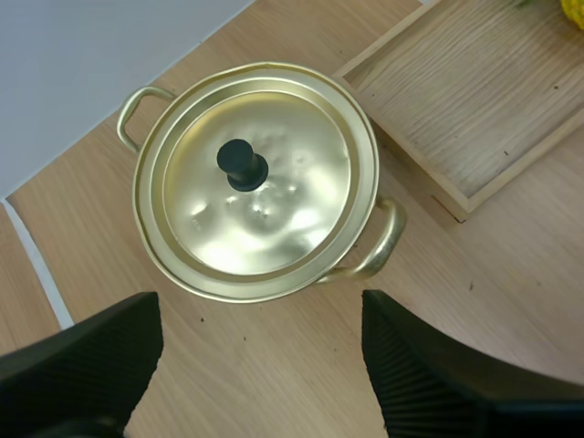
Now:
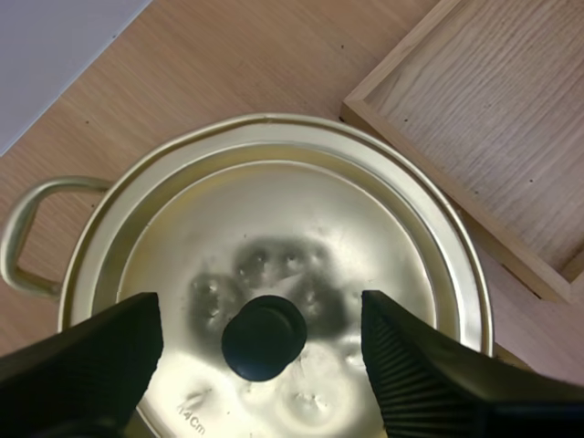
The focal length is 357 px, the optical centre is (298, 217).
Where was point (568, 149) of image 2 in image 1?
[486, 118]
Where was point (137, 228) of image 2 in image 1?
[189, 120]
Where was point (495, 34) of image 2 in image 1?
[441, 44]
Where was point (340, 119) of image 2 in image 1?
hidden
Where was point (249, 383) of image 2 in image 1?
[231, 201]
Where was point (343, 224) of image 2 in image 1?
[302, 123]
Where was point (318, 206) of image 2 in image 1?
[290, 113]
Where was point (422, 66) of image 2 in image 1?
[389, 62]
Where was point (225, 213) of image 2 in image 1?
[238, 114]
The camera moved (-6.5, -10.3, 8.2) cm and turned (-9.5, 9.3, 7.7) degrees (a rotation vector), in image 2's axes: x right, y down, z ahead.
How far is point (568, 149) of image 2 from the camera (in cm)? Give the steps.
Match in image 1: (486, 118)
Lens distortion: small
With the camera's turn undone = (486, 118) rotated by (9.5, -9.3, -7.7) degrees = (408, 39)
Shift in x = 408 - 568 = -160 px
Pixels from centre = 408 - 298 = 110 px
Depth = (focal length · move right - pixels from centre · move ahead) / shift = (357 · (-6.5) - 110 · 8.2) / (-160) = (-2320.5 - 902) / (-160) = -3222.5 / (-160) = 20.1 cm
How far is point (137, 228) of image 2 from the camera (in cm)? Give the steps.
Match in image 1: (189, 120)
Lens distortion: small
With the camera's turn undone = (189, 120) rotated by (9.5, -9.3, -7.7) degrees = (94, 65)
Shift in y = 65 - 228 = -163 px
Pixels from centre = 65 - 217 = -152 px
Depth = (focal length · move down - pixels from centre · move ahead) / shift = (357 · (-10.3) - (-152) · 8.2) / (-163) = (-3677.1 - (-1246.4)) / (-163) = -2430.7 / (-163) = 14.9 cm
